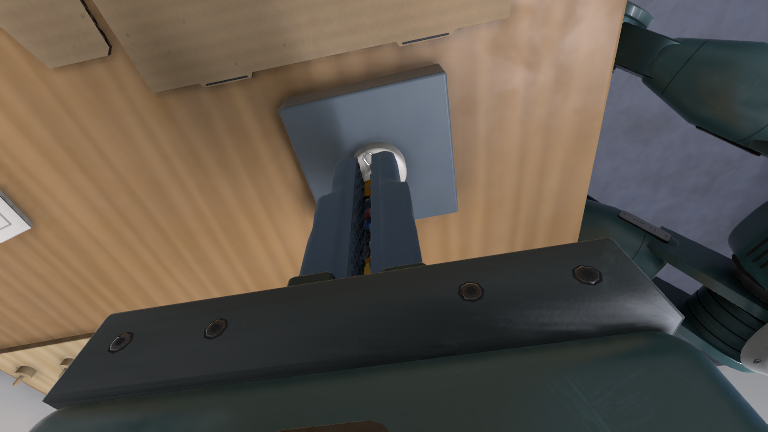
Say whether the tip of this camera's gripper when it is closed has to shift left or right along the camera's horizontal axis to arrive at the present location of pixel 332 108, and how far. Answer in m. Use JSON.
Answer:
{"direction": "left", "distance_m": 0.023}

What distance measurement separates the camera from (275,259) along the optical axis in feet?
0.97

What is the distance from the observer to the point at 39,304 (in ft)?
1.06

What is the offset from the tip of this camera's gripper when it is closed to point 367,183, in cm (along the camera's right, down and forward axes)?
(-0.1, 0.5, 0.0)

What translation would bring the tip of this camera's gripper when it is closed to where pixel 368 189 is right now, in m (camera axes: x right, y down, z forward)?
(0.000, 0.008, -0.004)

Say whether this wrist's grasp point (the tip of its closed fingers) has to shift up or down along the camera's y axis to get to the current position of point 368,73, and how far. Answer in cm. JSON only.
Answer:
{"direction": "up", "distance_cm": 7.0}

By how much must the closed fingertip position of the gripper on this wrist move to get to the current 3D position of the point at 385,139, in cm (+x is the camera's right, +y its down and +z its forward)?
(0.8, -2.8, 5.0)

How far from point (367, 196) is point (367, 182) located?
0.01 metres

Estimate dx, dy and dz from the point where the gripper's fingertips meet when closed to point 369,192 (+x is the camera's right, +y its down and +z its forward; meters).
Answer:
(0.001, 0.009, -0.007)

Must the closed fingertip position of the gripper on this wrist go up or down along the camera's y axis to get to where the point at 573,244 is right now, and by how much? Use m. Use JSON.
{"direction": "down", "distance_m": 0.026}

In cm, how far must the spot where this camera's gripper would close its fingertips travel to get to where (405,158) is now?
6.5

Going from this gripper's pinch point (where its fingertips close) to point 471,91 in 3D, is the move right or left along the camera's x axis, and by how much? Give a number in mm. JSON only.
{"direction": "right", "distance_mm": 65}

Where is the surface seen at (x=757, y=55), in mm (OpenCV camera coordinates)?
(447, -192, 385)

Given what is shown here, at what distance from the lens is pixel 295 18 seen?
0.18 metres

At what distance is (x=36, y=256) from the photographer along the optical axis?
0.28 m

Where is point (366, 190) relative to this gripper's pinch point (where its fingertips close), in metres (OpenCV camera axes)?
(-0.001, 0.008, -0.005)

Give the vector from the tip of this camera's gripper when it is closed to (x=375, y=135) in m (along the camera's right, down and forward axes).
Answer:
(0.002, -0.030, 0.049)

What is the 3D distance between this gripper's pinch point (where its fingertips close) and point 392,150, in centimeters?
5.2
